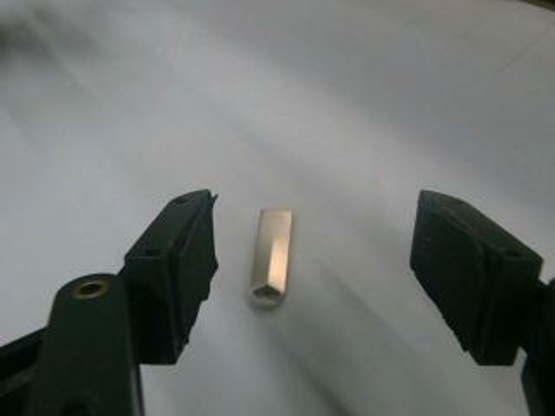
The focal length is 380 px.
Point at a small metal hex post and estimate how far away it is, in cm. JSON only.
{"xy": [273, 257], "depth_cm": 13.4}
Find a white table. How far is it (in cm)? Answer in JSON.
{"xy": [437, 104], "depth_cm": 17.9}
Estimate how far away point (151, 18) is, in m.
0.248
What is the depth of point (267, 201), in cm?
15.3
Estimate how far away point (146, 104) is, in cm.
19.6
